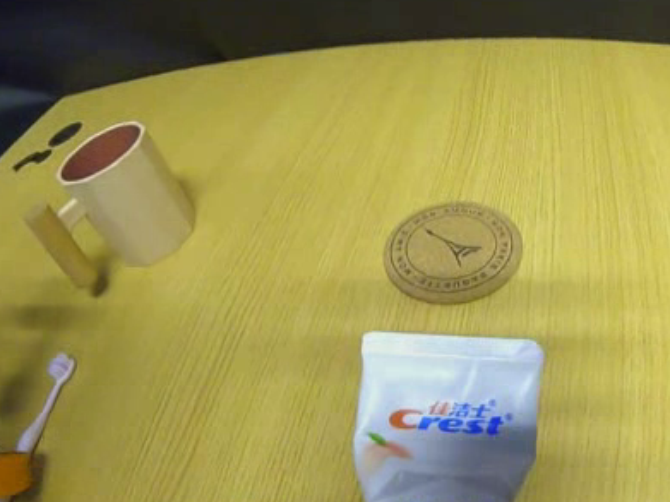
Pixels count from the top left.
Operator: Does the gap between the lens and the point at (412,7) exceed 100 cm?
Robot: No
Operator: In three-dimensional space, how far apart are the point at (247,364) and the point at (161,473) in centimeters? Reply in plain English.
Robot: From the point at (247,364) to the point at (161,473) it is 9.2 cm.
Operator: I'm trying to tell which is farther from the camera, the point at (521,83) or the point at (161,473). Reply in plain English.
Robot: Seen from the camera, of the point at (521,83) and the point at (161,473) the further one is the point at (521,83).
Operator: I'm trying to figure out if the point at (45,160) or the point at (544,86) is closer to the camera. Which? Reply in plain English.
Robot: Between the point at (45,160) and the point at (544,86), the one more in the foreground is the point at (544,86).
